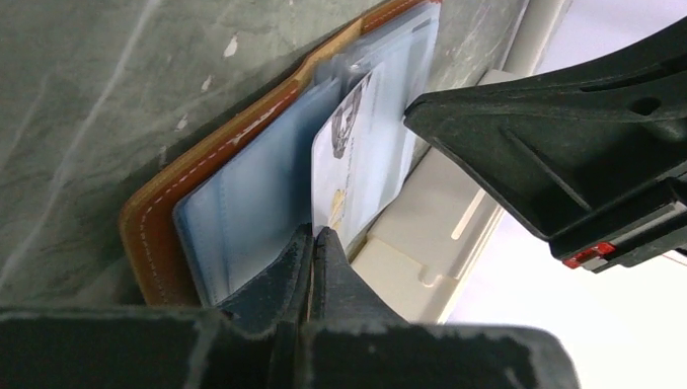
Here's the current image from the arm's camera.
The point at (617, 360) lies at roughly 0.732 meters from the camera.
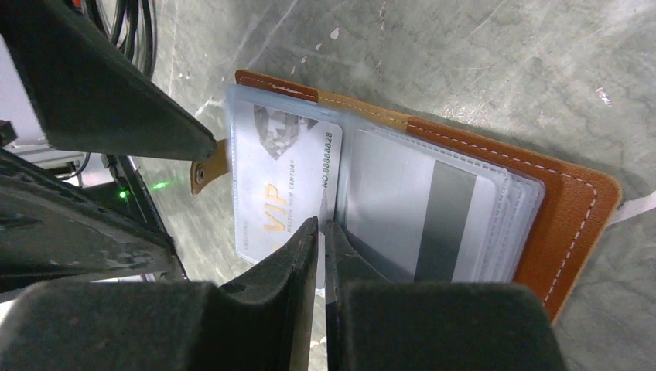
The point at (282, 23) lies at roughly 0.147 meters from the camera.
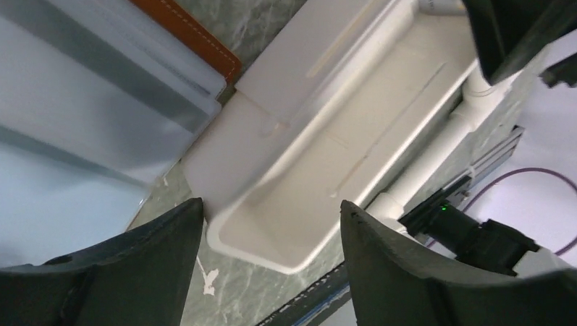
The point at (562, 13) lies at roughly 0.128 meters from the camera.
